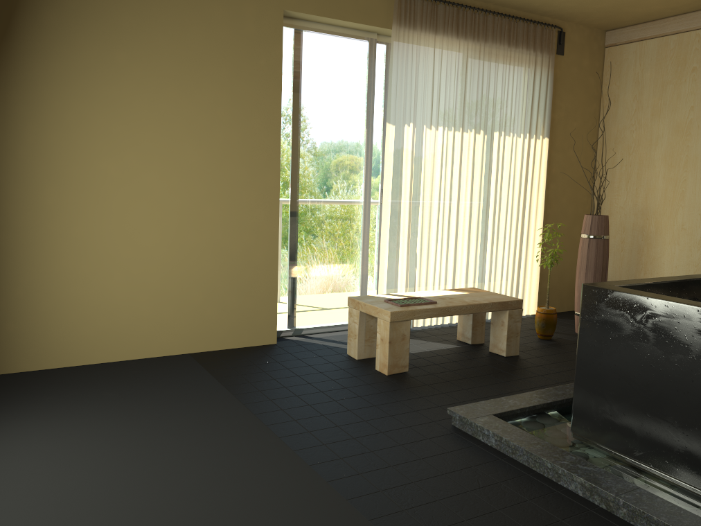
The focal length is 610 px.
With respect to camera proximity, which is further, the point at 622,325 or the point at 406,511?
the point at 622,325

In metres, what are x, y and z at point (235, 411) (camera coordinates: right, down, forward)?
(-0.58, 0.75, 3.12)

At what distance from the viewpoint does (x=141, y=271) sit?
3883 mm

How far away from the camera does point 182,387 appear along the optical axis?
345 centimetres

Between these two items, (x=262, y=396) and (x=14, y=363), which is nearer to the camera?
(x=262, y=396)

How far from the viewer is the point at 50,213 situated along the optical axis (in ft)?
11.7

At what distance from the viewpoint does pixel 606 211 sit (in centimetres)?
581

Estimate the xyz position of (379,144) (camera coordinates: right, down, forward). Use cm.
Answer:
(23, -94, 487)

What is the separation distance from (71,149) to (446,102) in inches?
109

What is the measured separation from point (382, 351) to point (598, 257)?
2152 millimetres

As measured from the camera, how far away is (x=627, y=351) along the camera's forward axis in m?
2.61

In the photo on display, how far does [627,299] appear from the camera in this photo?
8.53 ft

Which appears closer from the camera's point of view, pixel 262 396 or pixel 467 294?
pixel 262 396

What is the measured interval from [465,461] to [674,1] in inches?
163

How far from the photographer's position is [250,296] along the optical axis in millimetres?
4278

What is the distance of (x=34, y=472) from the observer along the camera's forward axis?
242cm

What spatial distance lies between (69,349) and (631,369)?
3101 mm

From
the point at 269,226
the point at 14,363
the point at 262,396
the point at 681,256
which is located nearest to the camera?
the point at 262,396

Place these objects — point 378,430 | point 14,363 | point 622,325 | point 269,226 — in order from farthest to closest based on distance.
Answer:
1. point 269,226
2. point 14,363
3. point 378,430
4. point 622,325

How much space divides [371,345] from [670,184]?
3.08 m

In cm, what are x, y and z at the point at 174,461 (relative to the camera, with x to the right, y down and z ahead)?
(-73, 82, 256)

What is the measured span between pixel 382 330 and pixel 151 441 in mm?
1562

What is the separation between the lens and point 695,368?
236 centimetres
